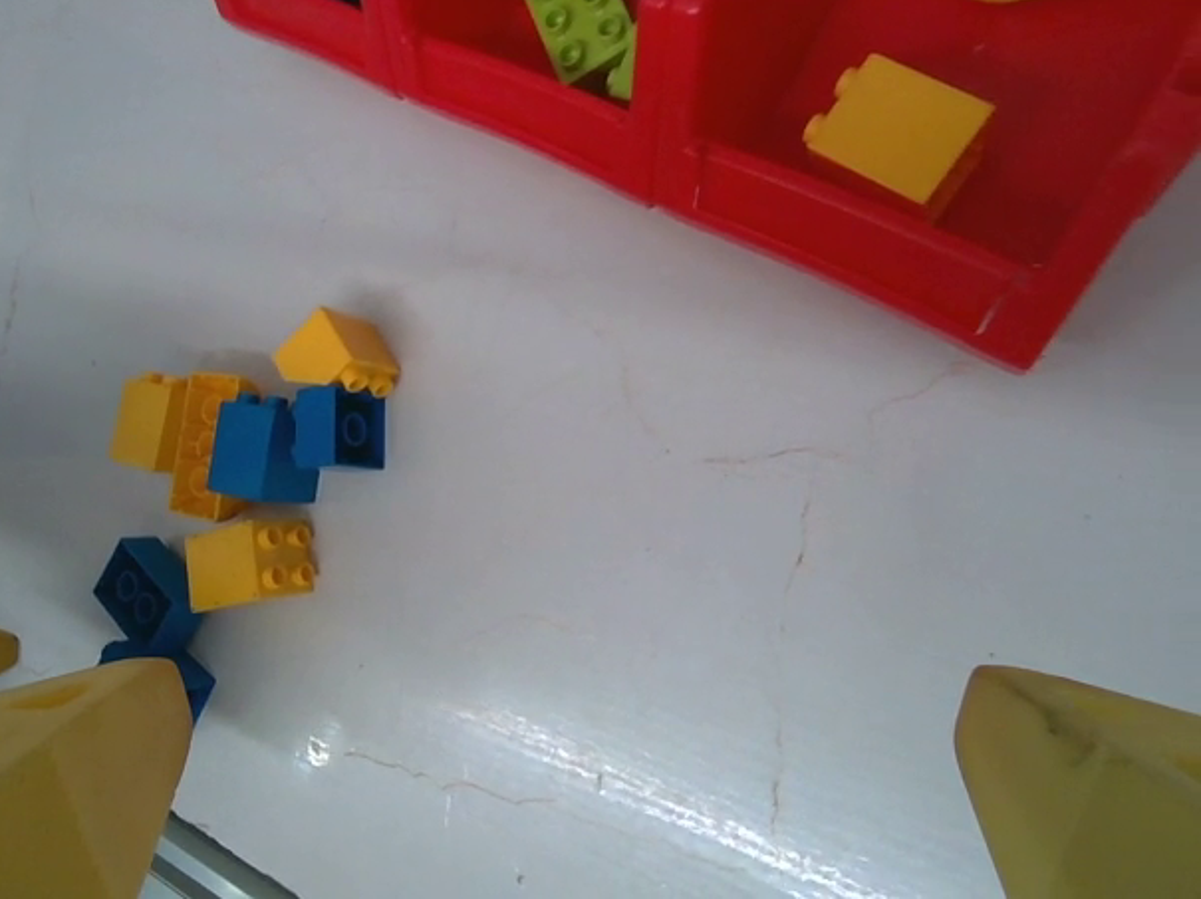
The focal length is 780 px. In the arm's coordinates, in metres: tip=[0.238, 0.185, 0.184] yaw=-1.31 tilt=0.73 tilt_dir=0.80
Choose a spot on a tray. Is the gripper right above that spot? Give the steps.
Tray: pixel (824, 215)
Going straight down, the gripper lands at: (793, 597)
Error right in the picture ~ 0.019 m
Error up in the picture ~ 0.108 m
Picture right, in the arm's axes = (cos(yaw), sin(yaw)) = (cos(-1.31), sin(-1.31)) = (0.258, -0.966)
Picture up, in the arm's axes = (-sin(yaw), cos(yaw)) = (0.966, 0.258)
Move = error right * picture right + error up * picture up = 0.019 * (0.258, -0.966) + 0.108 * (0.966, 0.258) = (0.109, 0.010) m
Goal = tip + move = (0.238, 0.185) + (0.109, 0.010) = (0.347, 0.195) m
Distance to move = sqrt(0.109**2 + 0.010**2) = 0.109 m
Lined up (within 0.02 m)? 0.109 >= 0.02, so no
